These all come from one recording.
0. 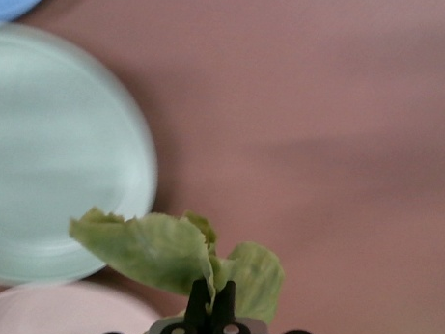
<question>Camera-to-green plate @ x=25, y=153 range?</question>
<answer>27.4 centimeters</answer>
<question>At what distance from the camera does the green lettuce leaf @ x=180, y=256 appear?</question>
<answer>15.4 centimeters</answer>
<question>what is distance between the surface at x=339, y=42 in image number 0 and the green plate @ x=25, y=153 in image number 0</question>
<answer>24.0 centimeters</answer>
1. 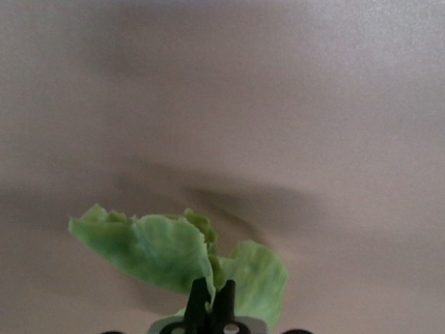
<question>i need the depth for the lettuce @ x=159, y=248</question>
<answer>15.4 centimeters</answer>
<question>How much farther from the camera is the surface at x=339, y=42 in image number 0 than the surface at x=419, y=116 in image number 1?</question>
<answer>8.8 centimeters</answer>
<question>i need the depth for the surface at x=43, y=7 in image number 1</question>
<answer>17.3 centimeters</answer>
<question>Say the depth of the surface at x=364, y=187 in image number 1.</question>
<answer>19.3 centimeters</answer>
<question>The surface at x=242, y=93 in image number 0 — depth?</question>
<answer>27.6 centimeters</answer>
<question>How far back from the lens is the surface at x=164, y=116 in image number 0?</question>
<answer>28.2 centimeters</answer>
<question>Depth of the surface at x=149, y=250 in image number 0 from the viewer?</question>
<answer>15.5 centimeters</answer>
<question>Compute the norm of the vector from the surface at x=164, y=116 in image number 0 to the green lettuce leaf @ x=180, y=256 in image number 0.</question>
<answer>15.0 centimeters</answer>
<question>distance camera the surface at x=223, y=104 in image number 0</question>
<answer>27.9 centimeters</answer>
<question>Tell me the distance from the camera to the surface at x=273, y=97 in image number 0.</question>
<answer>27.7 centimeters</answer>
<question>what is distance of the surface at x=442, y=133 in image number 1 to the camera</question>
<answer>17.7 centimeters</answer>
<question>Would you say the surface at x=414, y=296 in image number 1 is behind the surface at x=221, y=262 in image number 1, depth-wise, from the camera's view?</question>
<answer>yes</answer>
